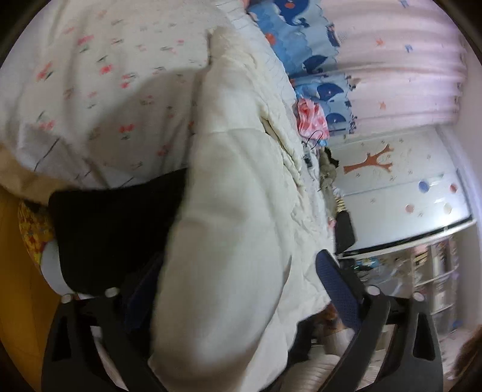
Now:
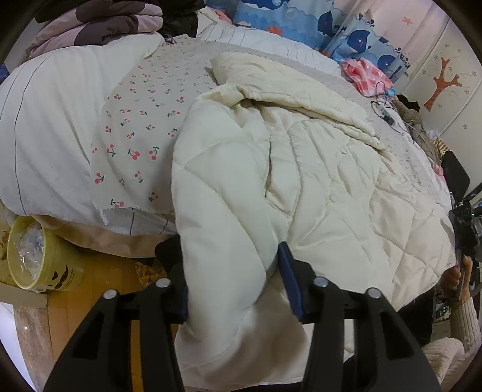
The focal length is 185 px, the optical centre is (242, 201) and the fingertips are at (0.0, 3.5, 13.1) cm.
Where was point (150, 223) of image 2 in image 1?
[65, 165]
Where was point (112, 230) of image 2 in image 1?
[15, 155]
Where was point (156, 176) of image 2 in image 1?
[111, 111]
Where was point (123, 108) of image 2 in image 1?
[129, 9]
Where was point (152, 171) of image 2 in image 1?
[112, 102]
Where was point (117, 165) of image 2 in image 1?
[78, 65]
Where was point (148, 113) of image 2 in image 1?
[147, 32]
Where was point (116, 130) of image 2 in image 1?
[108, 24]
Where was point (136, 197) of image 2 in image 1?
[74, 123]
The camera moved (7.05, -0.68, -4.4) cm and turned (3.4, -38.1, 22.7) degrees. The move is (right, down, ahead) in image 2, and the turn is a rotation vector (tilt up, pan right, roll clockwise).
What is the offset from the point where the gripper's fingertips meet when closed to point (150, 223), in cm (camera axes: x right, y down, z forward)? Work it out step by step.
In image 1: (65, 165)
Lens distortion: too large to triangulate
Estimated depth ≈ 25.1 cm
Right of the camera ≈ -13.7 cm
Down from the camera ≈ 3.2 cm
Offset = (right, down, depth) − fingertips = (-13.7, 3.2, 25.1) − (0.0, 3.5, 13.1) = (-13.7, -0.3, 12.0) cm
Would closing now pinch that exact spot? no
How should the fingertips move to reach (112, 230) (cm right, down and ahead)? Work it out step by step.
In image 1: (15, 155)
Lens distortion: too large to triangulate
Estimated depth ≈ 24.3 cm
Right of the camera ≈ -21.0 cm
Down from the camera ≈ 4.6 cm
Offset = (right, down, depth) − fingertips = (-21.0, 4.6, 24.3) − (0.0, 3.5, 13.1) = (-21.0, 1.1, 11.2) cm
Would closing now pinch that exact spot? no
